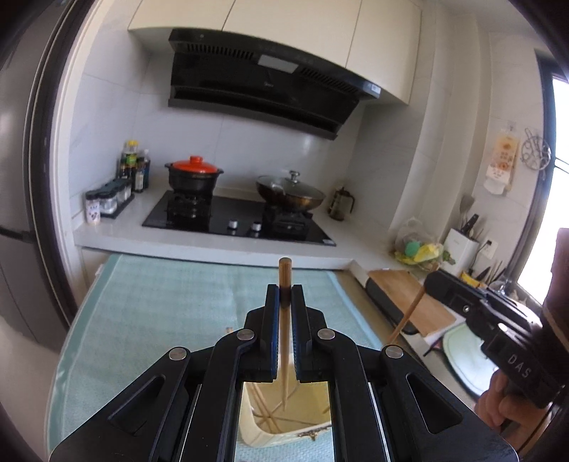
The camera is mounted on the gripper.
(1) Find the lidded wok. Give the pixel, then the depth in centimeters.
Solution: column 292, row 192, 85 centimetres
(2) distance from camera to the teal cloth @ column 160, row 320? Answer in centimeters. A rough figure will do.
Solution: roughly 41 centimetres
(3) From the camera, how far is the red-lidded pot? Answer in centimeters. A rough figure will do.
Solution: roughly 75 centimetres
